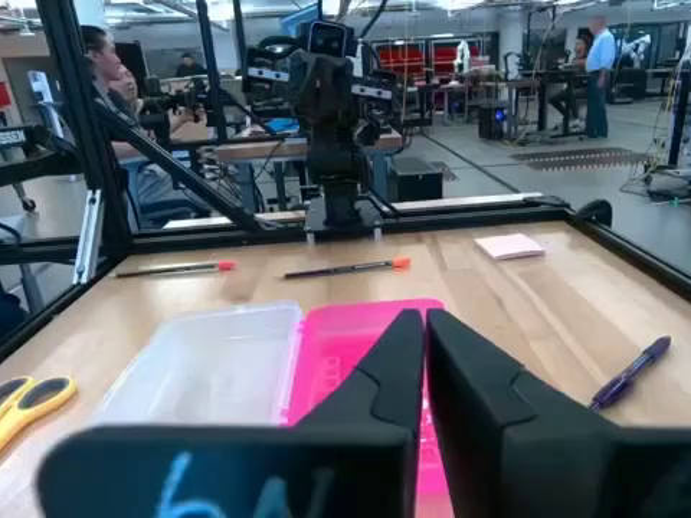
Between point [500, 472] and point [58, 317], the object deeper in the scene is point [58, 317].
